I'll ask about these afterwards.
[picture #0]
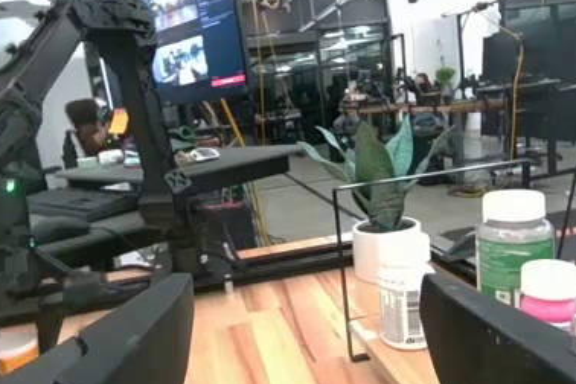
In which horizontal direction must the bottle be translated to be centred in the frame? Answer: left
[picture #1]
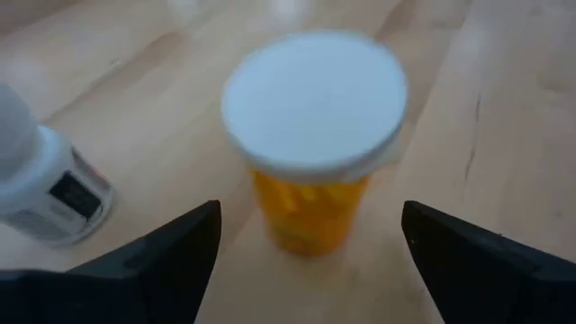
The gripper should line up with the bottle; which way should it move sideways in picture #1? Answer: left
